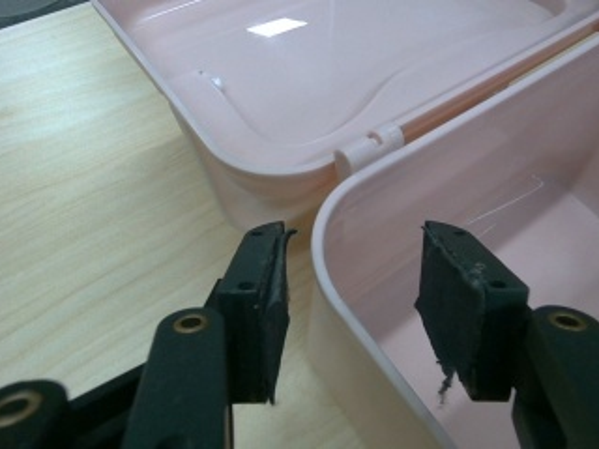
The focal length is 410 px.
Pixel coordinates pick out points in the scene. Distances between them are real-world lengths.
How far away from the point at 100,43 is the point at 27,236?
6.47 inches

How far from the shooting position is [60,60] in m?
0.309

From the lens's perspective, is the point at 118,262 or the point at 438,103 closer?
the point at 438,103

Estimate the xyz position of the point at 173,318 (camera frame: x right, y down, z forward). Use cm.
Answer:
(-2.2, 1.6, 7.2)

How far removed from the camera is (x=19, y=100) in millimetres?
289

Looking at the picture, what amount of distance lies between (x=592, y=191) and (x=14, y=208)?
0.363 metres

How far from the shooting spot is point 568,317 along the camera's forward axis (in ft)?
0.213

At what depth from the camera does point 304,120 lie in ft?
0.552

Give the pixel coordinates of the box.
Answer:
[349, 244]

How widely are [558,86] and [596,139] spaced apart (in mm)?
103

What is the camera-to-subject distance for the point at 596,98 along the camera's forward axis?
202 mm

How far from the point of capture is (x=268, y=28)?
19.9cm

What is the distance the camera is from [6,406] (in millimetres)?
56

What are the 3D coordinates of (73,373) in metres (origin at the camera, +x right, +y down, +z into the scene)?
(-0.111, 0.074, 0.207)

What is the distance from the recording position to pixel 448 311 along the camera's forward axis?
85 millimetres

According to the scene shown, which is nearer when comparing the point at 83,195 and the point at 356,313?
the point at 356,313

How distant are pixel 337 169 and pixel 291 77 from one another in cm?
7.9

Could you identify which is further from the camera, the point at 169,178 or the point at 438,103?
the point at 169,178
